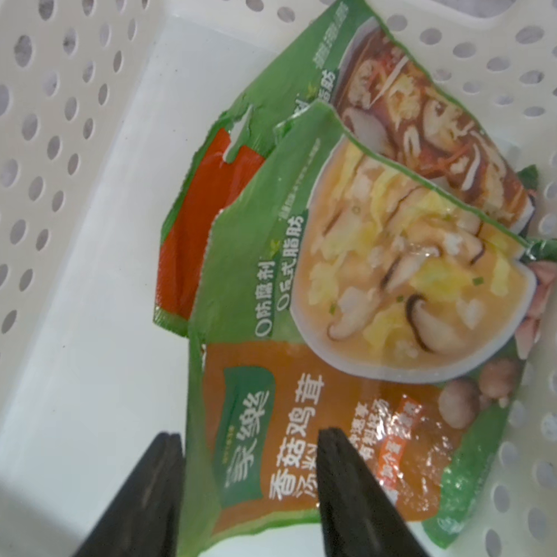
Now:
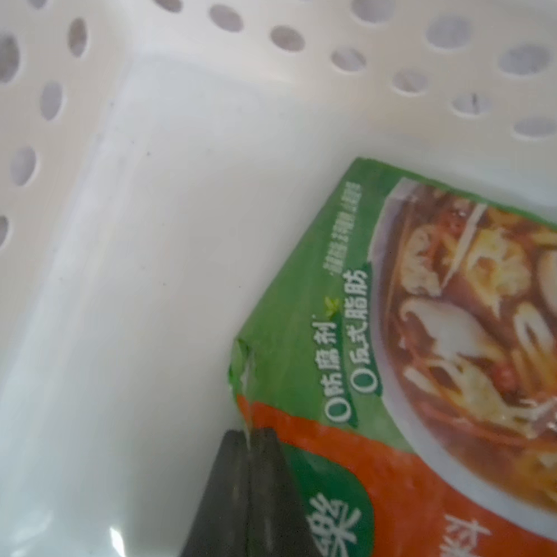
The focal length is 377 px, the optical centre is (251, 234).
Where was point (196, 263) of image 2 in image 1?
[189, 108]
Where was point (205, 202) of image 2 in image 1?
[197, 76]
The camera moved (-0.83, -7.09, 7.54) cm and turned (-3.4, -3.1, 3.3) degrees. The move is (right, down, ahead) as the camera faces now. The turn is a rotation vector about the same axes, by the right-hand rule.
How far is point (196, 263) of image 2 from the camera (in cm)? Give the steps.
Same point in image 1: (189, 108)
Lens distortion: small, but non-square pixels can throw off triangulation
Estimated depth: about 9.9 cm
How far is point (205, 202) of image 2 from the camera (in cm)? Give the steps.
Same point in image 1: (197, 76)
Lens distortion: small, but non-square pixels can throw off triangulation
Estimated depth: about 10.0 cm
